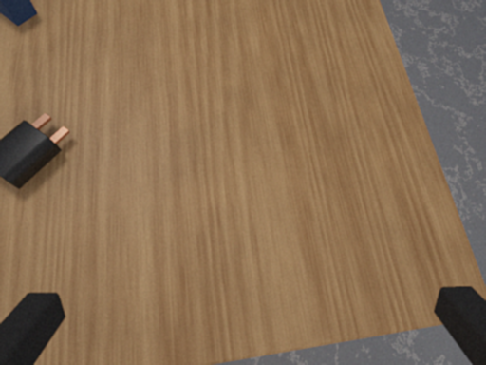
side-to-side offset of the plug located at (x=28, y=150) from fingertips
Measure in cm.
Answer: left: 18.1 cm
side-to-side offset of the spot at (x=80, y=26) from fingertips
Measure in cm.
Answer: left: 17.9 cm
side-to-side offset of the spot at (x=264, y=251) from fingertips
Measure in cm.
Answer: right: 1.7 cm
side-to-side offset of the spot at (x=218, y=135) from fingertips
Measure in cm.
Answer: left: 2.6 cm
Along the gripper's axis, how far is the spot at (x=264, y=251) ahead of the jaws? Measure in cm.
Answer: 17.4 cm
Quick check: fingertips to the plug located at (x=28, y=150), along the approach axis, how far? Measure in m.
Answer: 0.189 m
